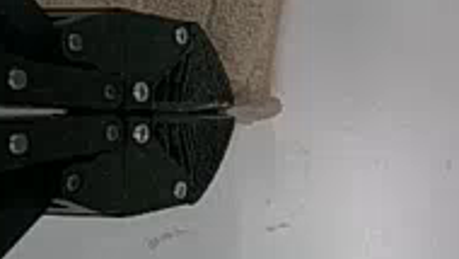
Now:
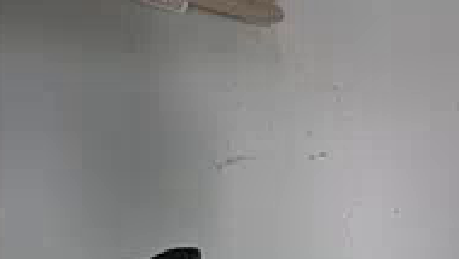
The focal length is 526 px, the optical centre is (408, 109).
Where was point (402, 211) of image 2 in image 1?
out of view
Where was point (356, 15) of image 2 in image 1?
[336, 67]
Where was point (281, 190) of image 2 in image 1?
out of view
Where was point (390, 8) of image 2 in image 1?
[377, 58]
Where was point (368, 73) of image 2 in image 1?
[347, 132]
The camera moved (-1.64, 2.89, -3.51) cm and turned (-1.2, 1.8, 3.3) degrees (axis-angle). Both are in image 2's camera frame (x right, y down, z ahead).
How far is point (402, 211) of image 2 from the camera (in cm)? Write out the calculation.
Same point in image 1: out of view, so can't triangulate
Depth ≈ 32.3 cm
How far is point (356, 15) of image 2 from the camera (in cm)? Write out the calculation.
Same point in image 1: (336, 67)
Lens distortion: small
With the camera's turn undone = (336, 67) rotated by (1.2, -1.8, -3.3) degrees = (316, 60)
Shift in y = 60 - 15 = 45 px
Pixels from centre = 60 - 109 = -49 px
Depth = (focal length * move down - pixels from centre * move ahead) / shift = (526 * 2.89 - (-49) * (-3.51)) / 45 = (1520.14 - 171.99) / 45 = 1348.15 / 45 = 30.0 cm
